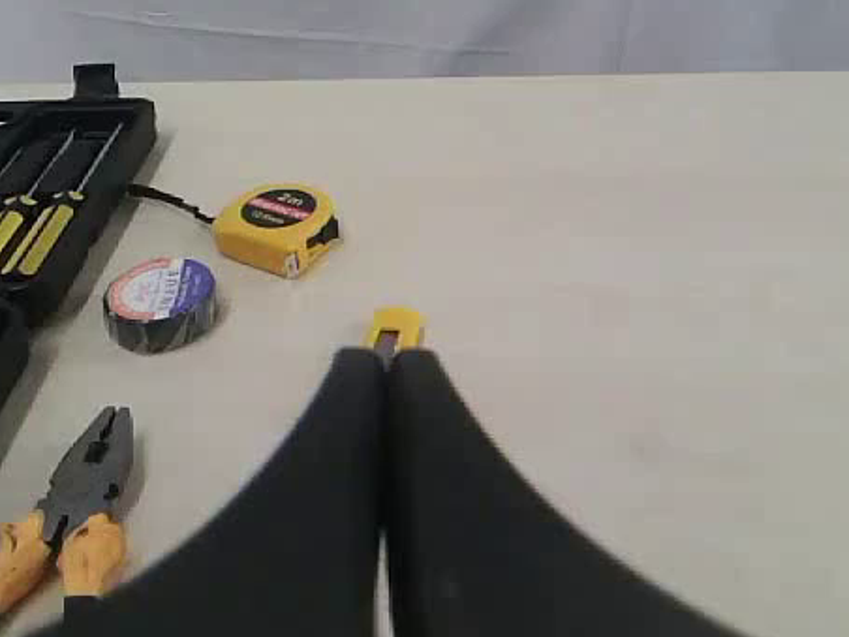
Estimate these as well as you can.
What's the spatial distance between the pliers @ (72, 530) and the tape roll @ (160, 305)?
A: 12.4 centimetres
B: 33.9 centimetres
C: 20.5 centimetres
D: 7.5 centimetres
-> A
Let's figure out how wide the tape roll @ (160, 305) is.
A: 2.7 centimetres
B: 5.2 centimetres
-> B
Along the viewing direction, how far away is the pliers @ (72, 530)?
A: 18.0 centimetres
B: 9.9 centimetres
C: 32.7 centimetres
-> C
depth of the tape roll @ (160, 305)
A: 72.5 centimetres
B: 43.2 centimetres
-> B
